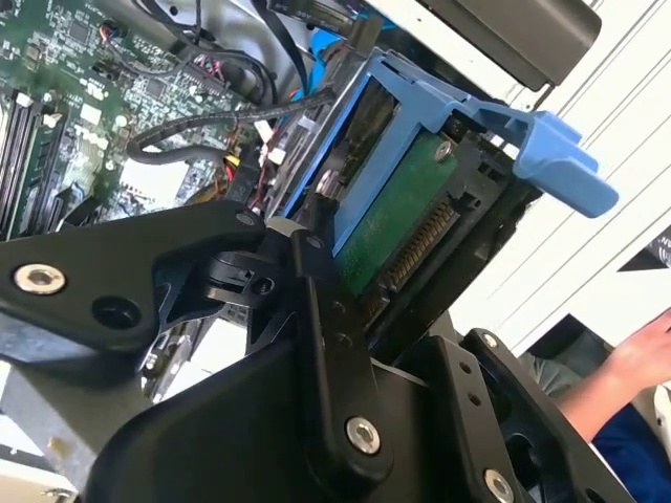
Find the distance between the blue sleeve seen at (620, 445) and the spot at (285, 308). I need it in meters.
~0.840 m
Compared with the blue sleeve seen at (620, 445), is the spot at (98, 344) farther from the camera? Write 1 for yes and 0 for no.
0
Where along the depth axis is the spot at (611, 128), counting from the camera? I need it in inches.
~13.9 in
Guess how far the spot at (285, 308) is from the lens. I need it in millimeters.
~99 mm
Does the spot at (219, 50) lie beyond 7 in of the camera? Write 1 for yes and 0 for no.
1
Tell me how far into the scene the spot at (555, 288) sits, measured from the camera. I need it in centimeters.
~44.9 cm
